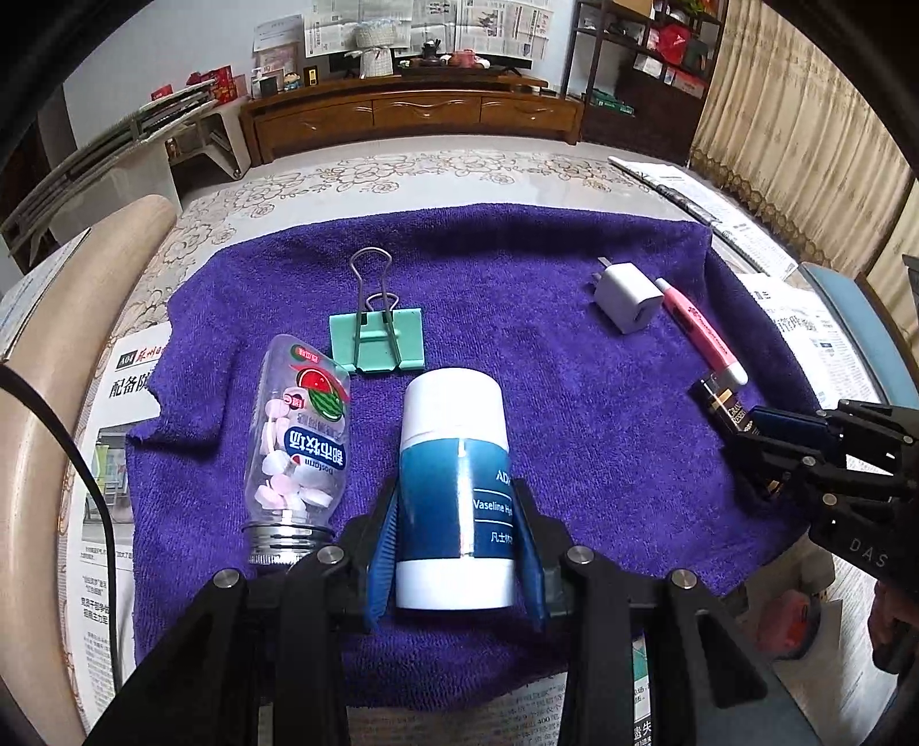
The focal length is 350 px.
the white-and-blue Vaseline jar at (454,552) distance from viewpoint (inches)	3
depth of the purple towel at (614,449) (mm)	139
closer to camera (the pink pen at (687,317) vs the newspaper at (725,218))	pink pen
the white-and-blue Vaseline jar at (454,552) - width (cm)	3
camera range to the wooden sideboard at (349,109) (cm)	125
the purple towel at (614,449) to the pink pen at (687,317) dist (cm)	11
